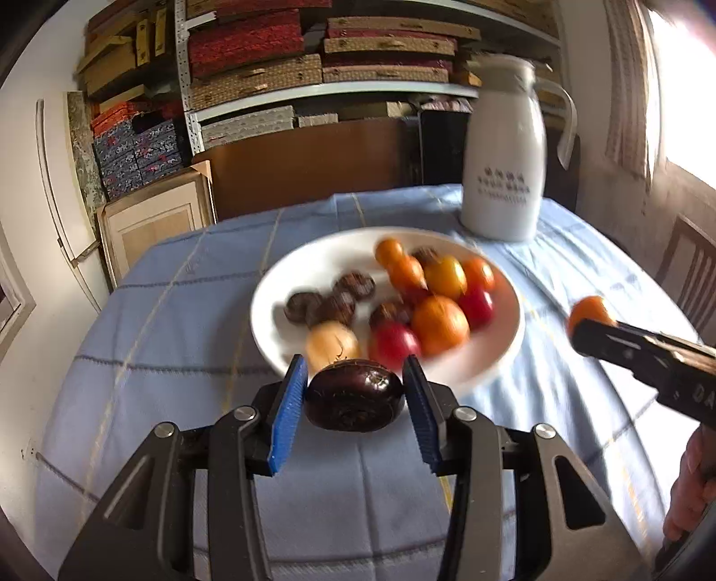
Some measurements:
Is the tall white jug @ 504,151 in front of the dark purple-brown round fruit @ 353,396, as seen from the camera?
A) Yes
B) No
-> B
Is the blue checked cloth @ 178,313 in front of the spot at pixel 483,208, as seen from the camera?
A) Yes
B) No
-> A
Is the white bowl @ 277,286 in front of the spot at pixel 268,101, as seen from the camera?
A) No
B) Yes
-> B
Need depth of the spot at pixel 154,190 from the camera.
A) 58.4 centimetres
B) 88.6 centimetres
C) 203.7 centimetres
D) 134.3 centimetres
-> B
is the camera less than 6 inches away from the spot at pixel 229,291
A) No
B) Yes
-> A
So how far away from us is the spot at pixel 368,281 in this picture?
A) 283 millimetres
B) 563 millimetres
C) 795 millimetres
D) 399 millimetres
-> A
